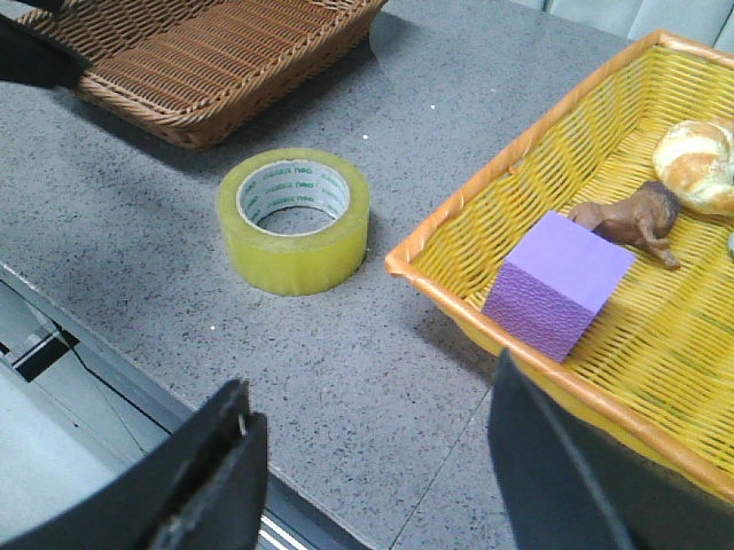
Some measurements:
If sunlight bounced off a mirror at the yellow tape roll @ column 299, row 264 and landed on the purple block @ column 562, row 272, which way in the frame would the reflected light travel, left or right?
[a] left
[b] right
b
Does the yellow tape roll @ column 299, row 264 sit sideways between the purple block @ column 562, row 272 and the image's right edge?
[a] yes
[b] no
b
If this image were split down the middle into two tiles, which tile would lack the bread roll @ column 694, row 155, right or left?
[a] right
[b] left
b
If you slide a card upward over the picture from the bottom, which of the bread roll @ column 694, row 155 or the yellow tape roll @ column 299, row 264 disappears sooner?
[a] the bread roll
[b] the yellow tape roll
b
